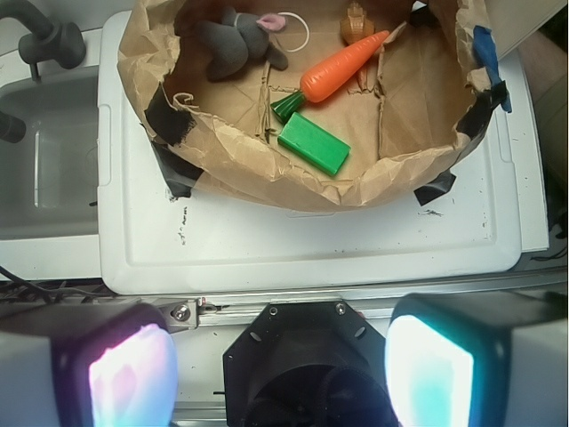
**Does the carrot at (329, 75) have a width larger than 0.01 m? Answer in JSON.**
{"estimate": true}

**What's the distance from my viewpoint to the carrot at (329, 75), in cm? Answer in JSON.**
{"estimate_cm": 26.0}

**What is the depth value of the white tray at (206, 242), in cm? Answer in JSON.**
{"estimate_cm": 28.7}

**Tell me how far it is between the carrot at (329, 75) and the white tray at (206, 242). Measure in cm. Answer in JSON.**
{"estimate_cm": 19.3}

